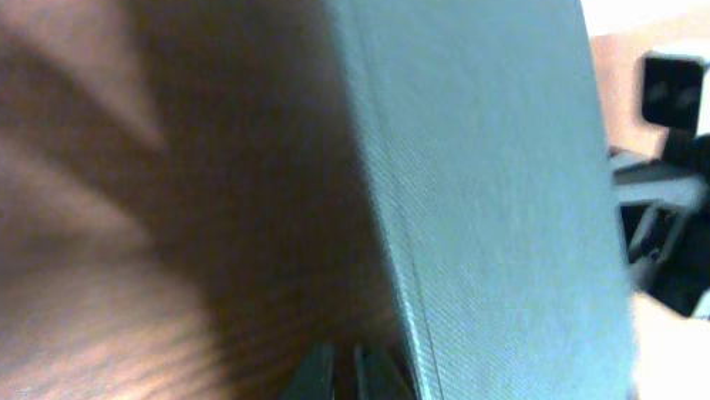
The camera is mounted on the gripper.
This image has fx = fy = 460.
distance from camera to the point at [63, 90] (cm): 11.6
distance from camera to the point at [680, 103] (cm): 23.5
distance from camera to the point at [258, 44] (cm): 17.4
